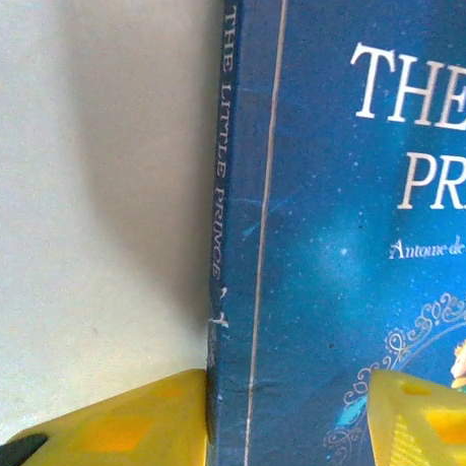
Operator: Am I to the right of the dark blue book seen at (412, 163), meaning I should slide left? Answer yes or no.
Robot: No.
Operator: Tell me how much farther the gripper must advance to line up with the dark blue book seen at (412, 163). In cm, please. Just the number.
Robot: 2.2
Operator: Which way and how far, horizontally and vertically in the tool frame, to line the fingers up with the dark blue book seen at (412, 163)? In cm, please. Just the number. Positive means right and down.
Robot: 2.7, -4.8
